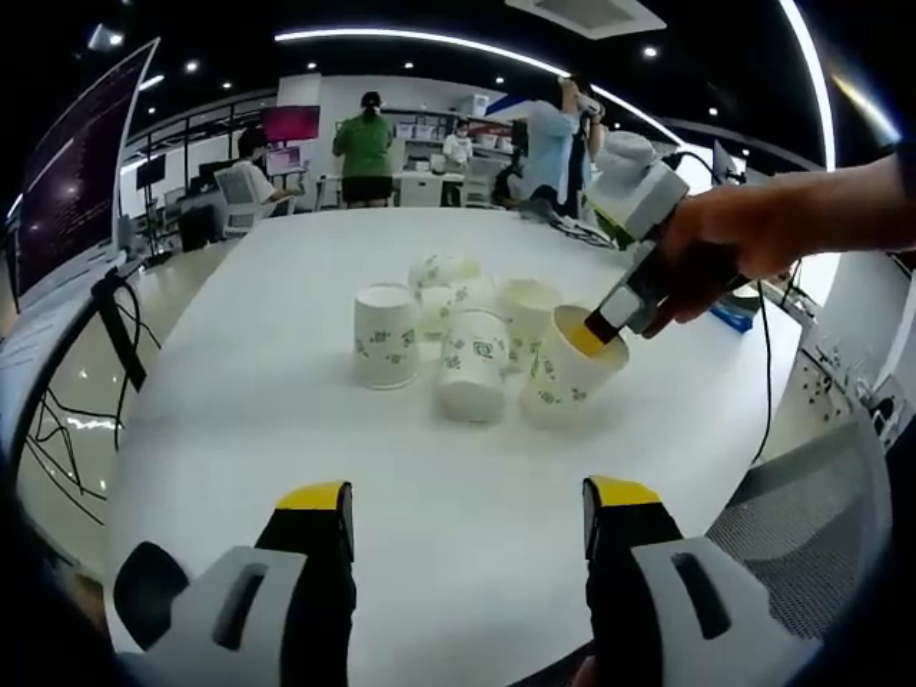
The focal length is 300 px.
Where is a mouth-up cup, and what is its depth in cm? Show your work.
Location: (440, 271)
Edges: (408, 278), (476, 261)
Span in pixels = sqrt((476 - 408)**2 + (278 - 261)**2) = 70 px
Real span ~ 10.1 cm
Distance = focal length * real span / span in pixels = 300 * 10.1 / 70 = 43.3 cm
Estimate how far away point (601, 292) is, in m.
0.57
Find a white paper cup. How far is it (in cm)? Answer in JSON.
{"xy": [387, 307], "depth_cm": 24.5}
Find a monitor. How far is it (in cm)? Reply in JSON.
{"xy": [291, 122], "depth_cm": 175.0}
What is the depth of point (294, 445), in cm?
21.3
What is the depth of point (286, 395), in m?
0.26
